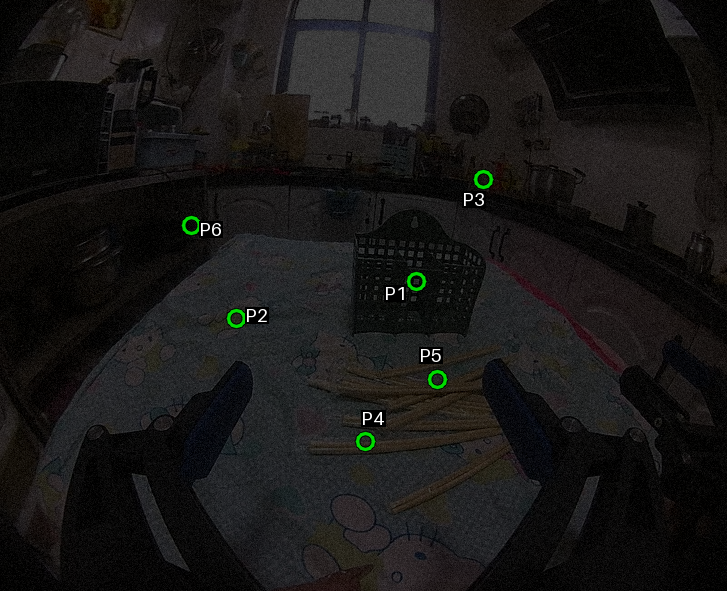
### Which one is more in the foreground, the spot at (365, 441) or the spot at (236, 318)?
the spot at (365, 441)

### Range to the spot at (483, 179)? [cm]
156.8 cm

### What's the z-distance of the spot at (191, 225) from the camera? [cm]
113.0 cm

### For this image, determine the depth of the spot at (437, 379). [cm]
30.1 cm

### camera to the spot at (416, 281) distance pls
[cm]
37.0 cm

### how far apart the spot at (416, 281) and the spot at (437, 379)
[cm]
13.4 cm

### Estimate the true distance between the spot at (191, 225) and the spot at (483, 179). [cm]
169.2 cm

